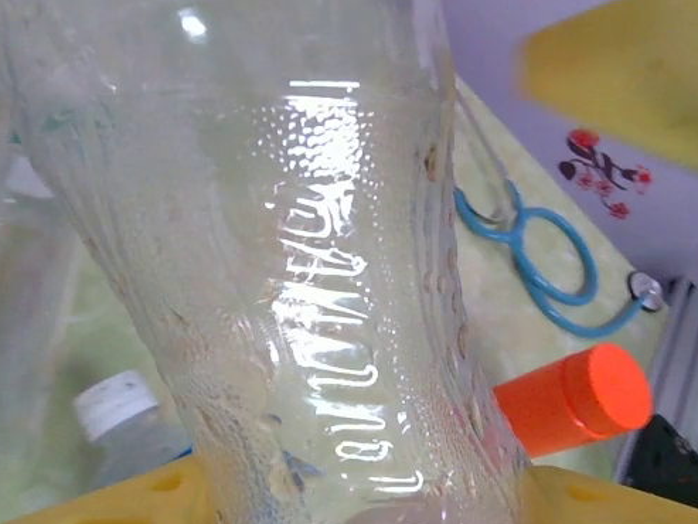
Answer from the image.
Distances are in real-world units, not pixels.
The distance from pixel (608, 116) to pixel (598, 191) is 531 mm.
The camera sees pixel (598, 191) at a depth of 629 mm.
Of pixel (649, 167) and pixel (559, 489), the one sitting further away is pixel (649, 167).
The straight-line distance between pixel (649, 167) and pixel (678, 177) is 31 mm.
